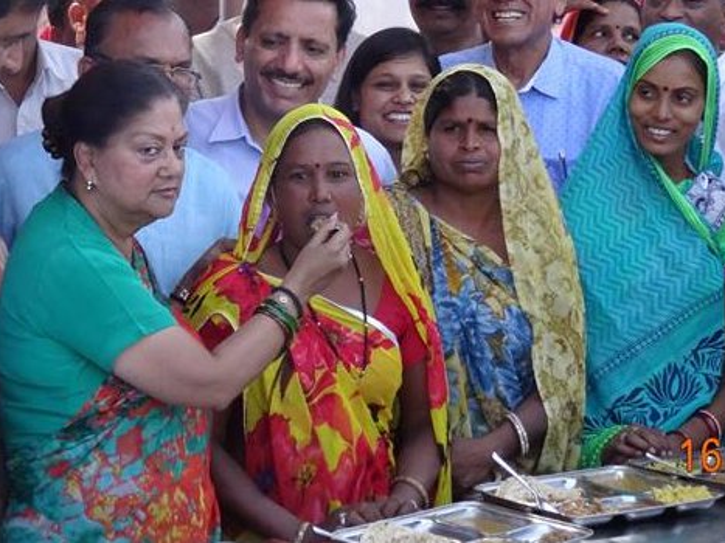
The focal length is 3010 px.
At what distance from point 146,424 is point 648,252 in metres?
2.42

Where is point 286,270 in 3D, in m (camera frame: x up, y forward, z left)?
(0.00, 6.71, 0.17)

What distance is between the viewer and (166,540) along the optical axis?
5.69 metres

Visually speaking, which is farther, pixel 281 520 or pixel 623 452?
pixel 623 452

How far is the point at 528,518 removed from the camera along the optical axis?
20.8 ft

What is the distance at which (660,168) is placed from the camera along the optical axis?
784cm

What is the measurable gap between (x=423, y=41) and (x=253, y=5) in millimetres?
814

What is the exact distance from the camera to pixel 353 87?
9056mm

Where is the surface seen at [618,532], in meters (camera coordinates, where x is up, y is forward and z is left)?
(-0.56, 6.44, -0.55)

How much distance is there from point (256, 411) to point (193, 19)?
17.9 ft

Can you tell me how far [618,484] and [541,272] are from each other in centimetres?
65

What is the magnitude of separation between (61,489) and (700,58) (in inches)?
113

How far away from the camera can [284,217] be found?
6.72m

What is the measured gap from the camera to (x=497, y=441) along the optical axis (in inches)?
282

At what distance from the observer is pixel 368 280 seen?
6.88m

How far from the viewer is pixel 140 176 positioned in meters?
5.71

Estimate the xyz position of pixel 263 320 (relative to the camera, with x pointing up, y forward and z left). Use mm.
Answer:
(-94, 5777, 191)

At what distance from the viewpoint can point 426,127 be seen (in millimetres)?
7606

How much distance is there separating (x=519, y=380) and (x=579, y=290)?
387 mm

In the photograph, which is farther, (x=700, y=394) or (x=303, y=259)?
(x=700, y=394)

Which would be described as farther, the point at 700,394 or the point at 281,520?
the point at 700,394
